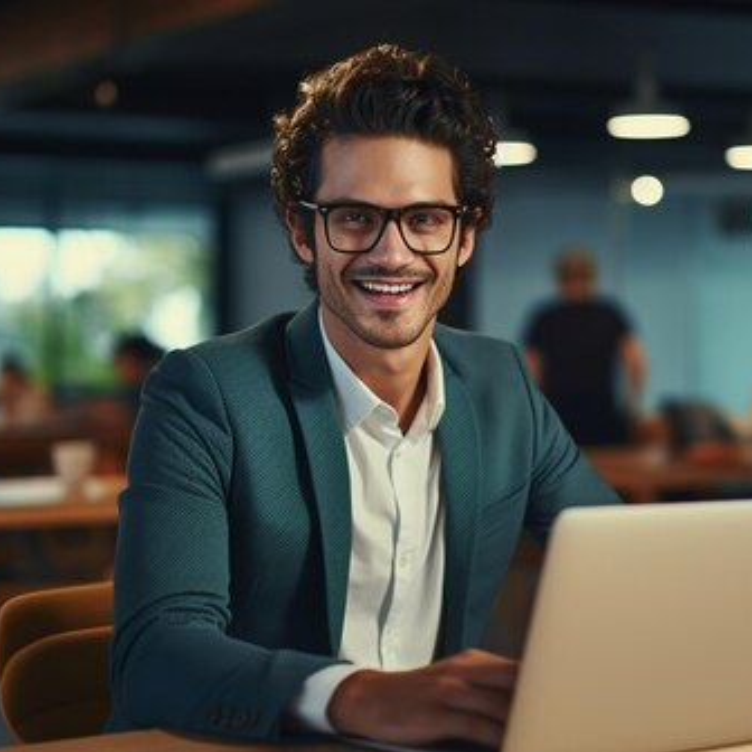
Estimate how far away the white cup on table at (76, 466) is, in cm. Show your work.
Edge pixels: (73, 440), (73, 493)
Real size ≈ 16.4 cm
Size in the image = 493 - 440 = 53 px
Focal length ≈ 1880 px
Depth = focal length * real size / size in the image = 1880 * 16.4 / 53 = 581.7 cm
